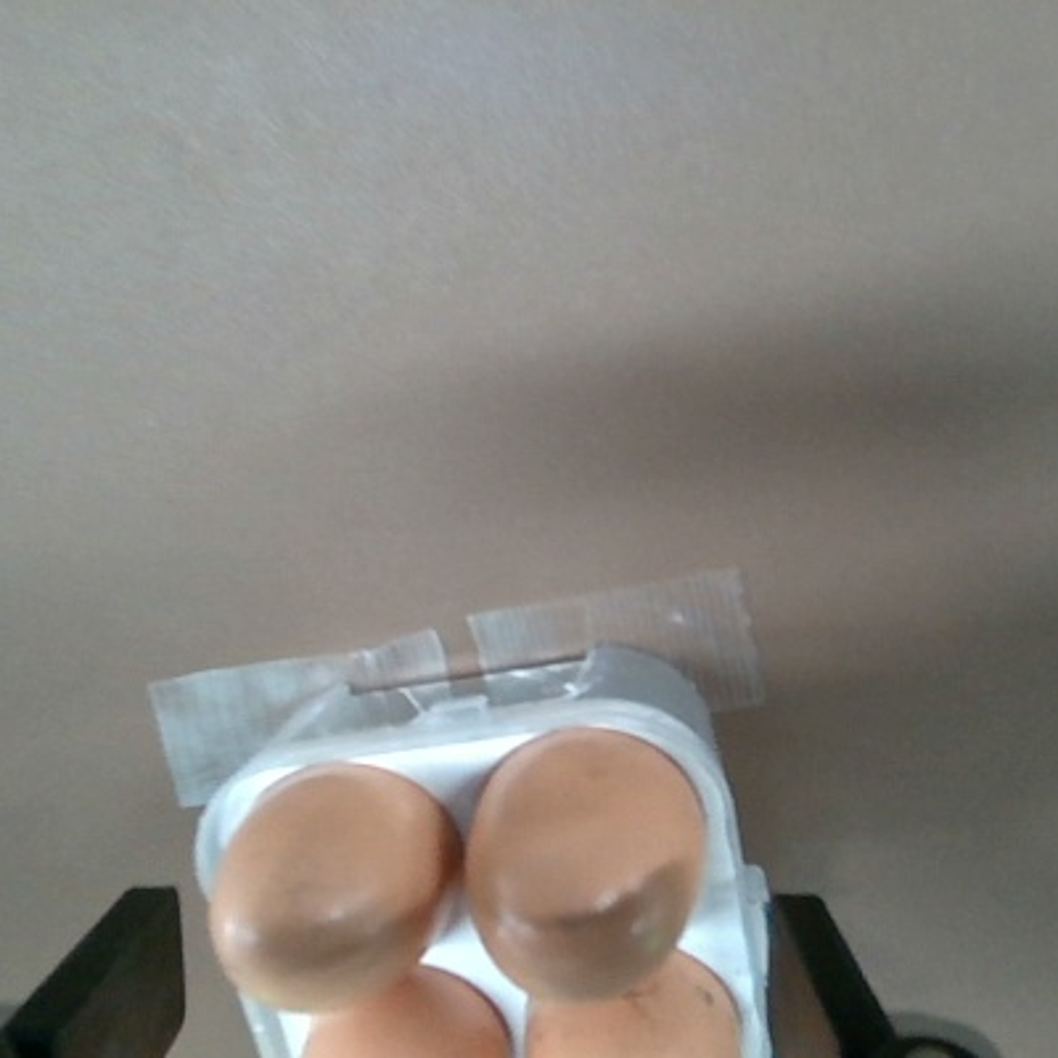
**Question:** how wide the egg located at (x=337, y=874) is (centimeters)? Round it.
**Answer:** 4 cm

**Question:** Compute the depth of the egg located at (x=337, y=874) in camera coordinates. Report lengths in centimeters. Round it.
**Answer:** 18 cm

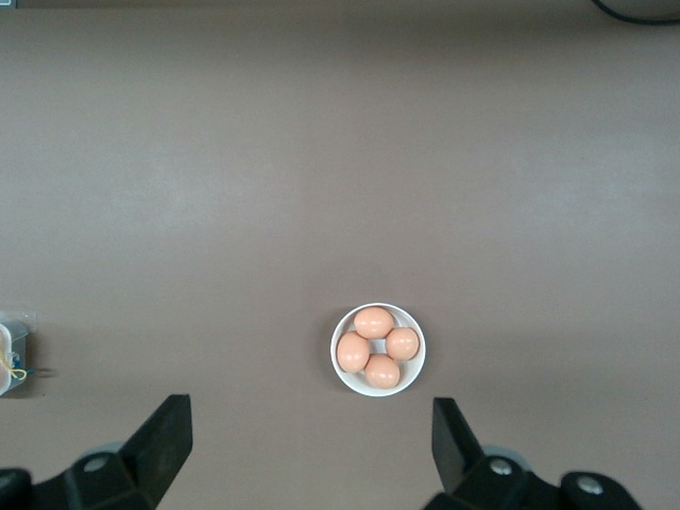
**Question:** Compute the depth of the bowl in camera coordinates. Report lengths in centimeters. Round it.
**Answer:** 53 cm

